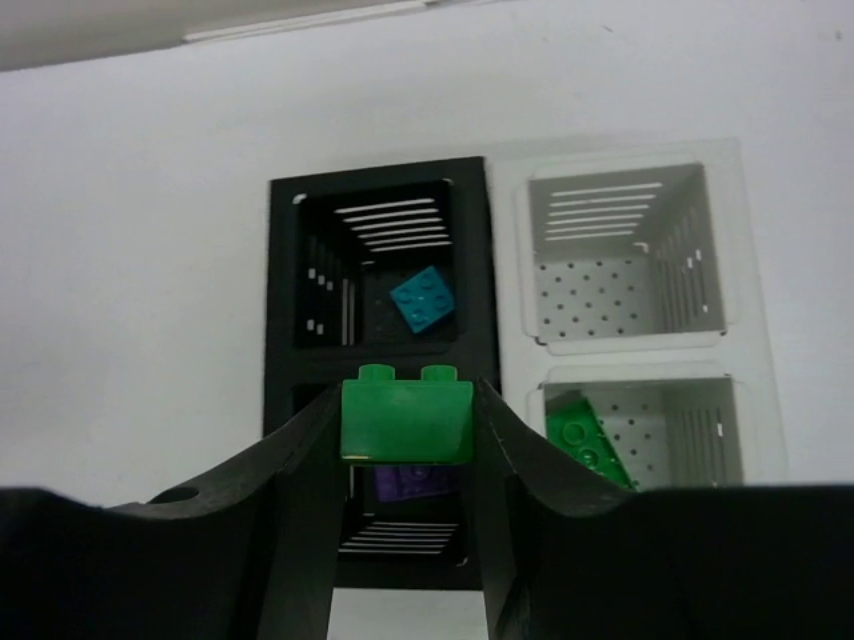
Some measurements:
**On screen, relative to the green lego near x=585, y=440, is the black container near x=481, y=267 up or down?
A: down B: up**
B

**If the robot picked up the black container near x=481, y=267, which horizontal direction would it need to carry it to reach the white container near x=731, y=350?
A: right B: left**
A

**in the frame, does the green lego near x=585, y=440 sit left or right of the white container near x=731, y=350?
A: right B: left**
B

